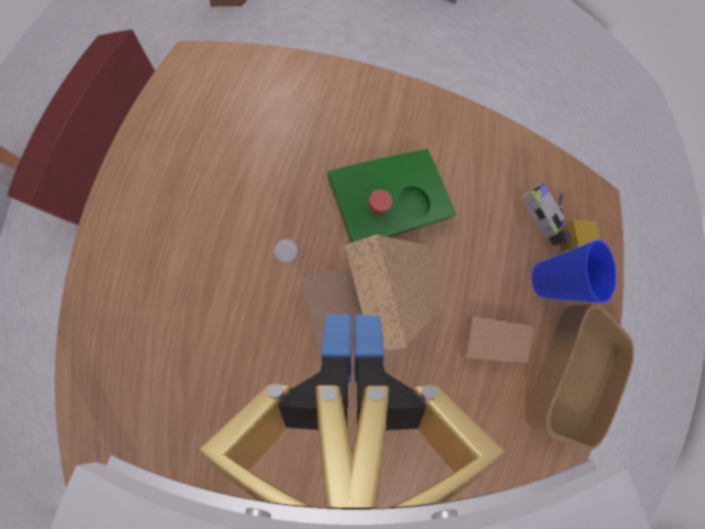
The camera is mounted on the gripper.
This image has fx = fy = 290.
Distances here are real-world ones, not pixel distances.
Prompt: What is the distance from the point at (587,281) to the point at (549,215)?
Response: About 131 mm.

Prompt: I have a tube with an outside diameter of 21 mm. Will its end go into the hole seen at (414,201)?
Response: Yes.

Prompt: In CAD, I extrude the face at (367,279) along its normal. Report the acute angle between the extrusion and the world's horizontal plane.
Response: About 55 degrees.

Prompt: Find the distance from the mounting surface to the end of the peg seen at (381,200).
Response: About 12 mm.

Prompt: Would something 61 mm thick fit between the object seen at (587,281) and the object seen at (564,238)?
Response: No.

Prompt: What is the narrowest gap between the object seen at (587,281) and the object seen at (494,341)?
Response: About 44 mm.

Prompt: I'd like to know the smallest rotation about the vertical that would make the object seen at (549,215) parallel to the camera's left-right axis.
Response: About 55 degrees.

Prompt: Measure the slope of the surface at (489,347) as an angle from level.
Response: About 0 degrees.

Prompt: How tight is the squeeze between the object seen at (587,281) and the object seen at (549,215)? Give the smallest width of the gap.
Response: About 33 mm.

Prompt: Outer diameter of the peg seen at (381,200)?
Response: About 24 mm.

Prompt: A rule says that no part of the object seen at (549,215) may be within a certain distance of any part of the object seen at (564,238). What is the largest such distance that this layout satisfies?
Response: About 6 mm.

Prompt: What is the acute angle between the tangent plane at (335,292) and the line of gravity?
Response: About 90 degrees.

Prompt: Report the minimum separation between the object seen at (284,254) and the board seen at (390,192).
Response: About 57 mm.

